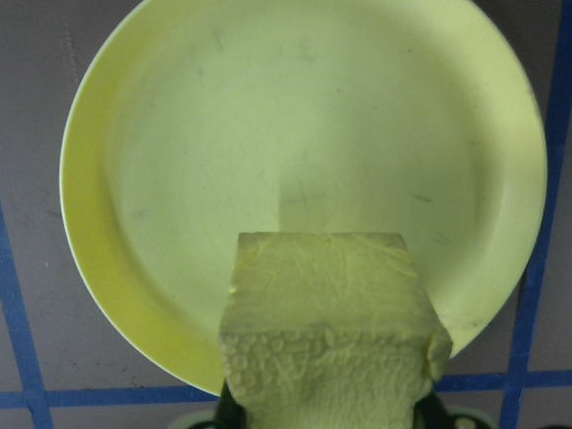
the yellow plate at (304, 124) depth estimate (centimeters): 18.2
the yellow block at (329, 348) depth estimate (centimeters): 11.7
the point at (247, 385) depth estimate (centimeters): 12.2
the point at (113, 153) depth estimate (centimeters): 18.0
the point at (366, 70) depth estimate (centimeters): 17.6
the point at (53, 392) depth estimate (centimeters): 22.3
